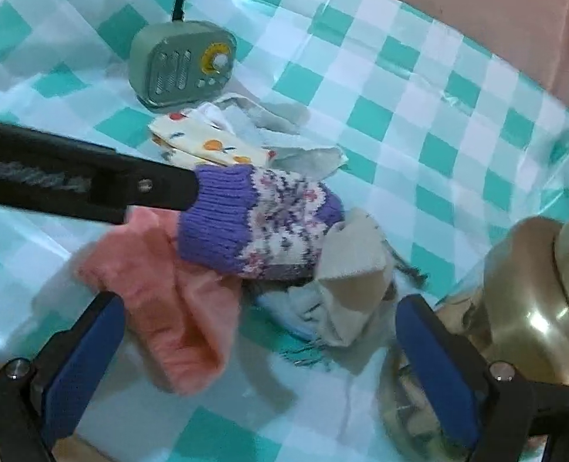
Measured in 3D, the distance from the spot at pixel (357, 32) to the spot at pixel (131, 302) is 0.47m.
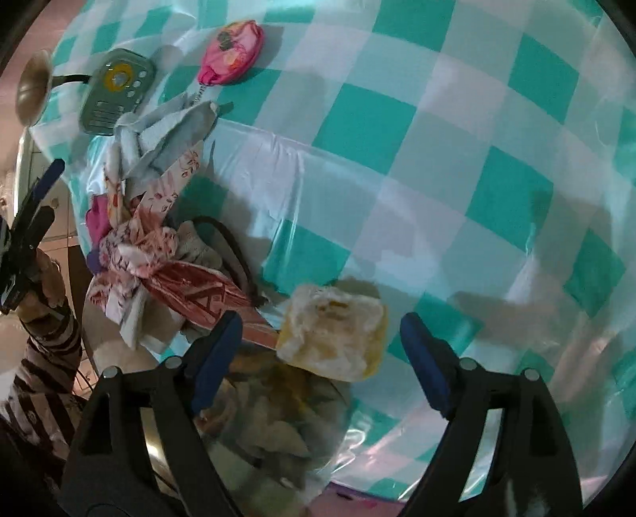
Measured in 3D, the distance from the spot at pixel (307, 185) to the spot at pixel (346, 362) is 0.12m.
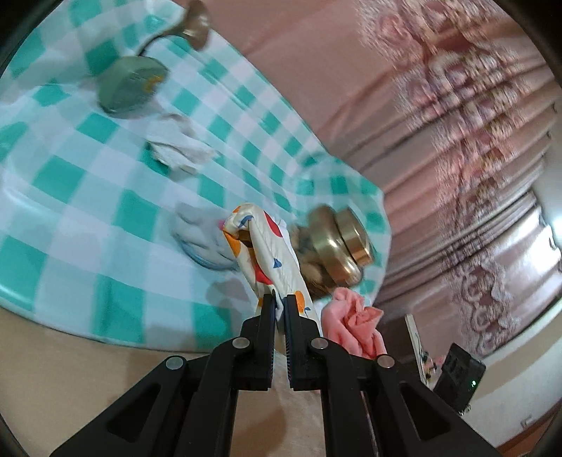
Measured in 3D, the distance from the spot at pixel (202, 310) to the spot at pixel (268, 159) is 0.49m.
